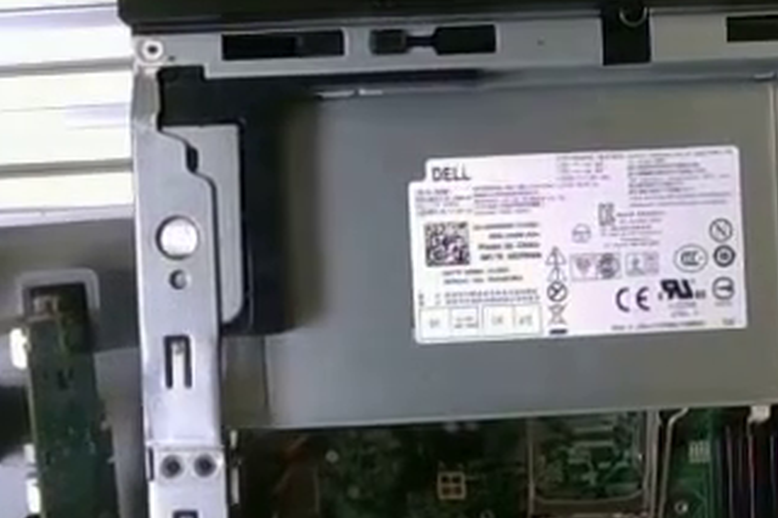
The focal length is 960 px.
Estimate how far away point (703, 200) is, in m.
0.22
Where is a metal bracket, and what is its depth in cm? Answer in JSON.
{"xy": [173, 198], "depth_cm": 20.7}
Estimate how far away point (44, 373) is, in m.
0.30
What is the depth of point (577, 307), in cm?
22.4
